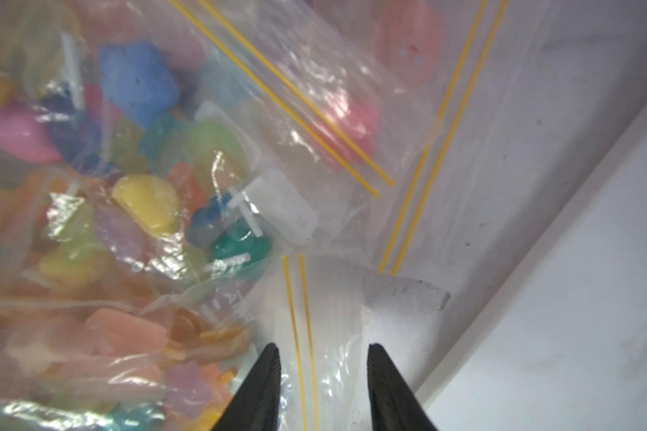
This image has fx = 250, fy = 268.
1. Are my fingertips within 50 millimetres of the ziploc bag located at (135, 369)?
nope
